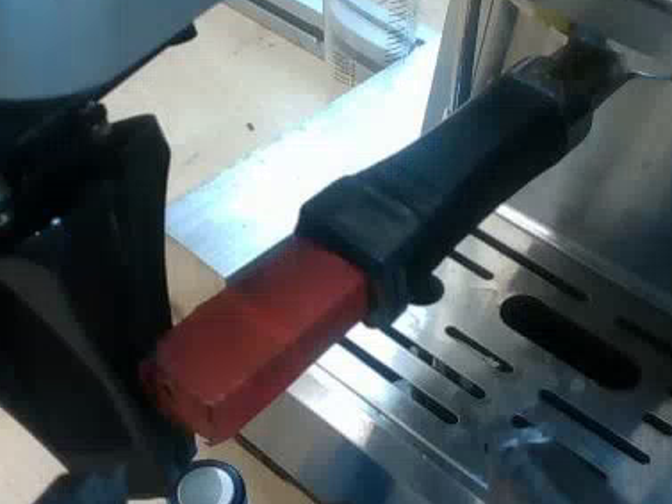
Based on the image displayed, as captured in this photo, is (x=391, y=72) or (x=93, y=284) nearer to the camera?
(x=93, y=284)

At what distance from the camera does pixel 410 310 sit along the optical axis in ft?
1.324

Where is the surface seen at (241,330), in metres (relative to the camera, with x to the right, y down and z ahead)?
(-0.019, 0.016, 0.217)

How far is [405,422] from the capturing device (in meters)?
0.370

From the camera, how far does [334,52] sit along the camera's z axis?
0.540 metres

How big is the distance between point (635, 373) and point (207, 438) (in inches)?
8.56

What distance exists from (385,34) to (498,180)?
0.268m

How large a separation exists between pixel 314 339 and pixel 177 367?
1.14 inches

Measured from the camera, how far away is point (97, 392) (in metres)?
0.217

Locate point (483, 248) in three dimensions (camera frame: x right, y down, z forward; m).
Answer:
(0.058, -0.001, 0.428)

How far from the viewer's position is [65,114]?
210 mm

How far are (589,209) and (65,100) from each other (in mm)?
252

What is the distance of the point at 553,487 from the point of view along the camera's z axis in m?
0.104

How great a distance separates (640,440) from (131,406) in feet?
0.685

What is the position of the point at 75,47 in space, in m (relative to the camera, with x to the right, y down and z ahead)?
(-0.038, -0.030, 0.160)

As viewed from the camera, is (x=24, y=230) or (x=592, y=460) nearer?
(x=24, y=230)

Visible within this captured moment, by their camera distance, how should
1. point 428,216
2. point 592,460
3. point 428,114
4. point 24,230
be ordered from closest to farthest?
point 24,230
point 428,216
point 592,460
point 428,114

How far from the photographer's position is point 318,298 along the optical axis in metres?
0.223

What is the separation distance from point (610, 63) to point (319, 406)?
0.154 m

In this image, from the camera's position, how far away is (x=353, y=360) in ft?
1.271

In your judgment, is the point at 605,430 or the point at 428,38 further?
the point at 428,38

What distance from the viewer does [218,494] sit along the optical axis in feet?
1.090

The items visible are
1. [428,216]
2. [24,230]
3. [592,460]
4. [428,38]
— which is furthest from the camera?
[428,38]
